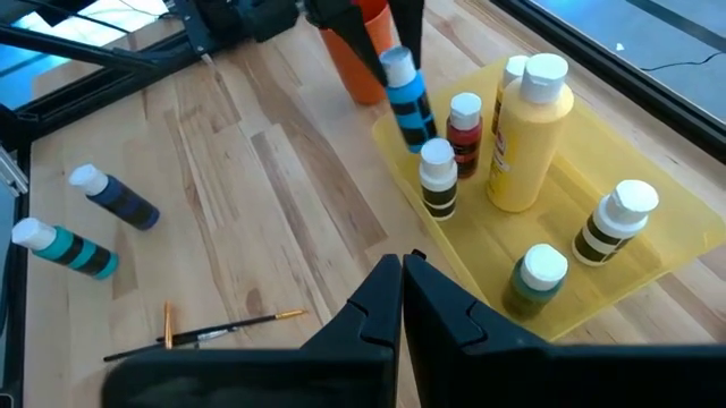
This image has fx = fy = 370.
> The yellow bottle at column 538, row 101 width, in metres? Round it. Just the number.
0.05
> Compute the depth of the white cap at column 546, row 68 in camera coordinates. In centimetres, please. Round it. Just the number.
24
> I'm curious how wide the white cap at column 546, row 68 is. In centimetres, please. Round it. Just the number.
3
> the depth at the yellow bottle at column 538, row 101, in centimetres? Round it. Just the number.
26
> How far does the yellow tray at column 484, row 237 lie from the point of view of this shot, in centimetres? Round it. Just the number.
37
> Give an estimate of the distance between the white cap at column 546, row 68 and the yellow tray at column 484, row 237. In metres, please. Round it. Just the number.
0.17
